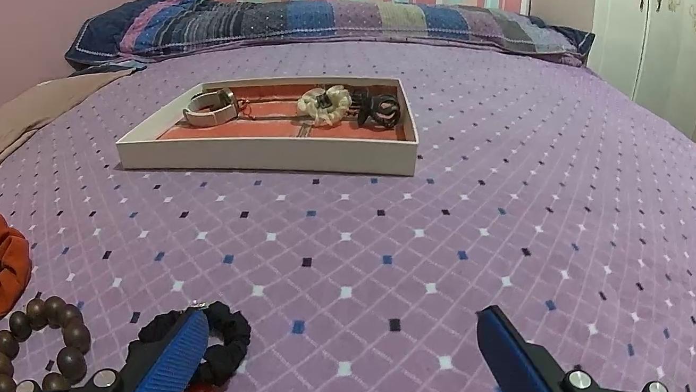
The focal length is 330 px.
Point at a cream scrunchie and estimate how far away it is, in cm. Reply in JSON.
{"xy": [341, 99], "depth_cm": 40.4}
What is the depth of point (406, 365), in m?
0.156
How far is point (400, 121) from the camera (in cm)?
40.6
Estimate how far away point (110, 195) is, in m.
0.281
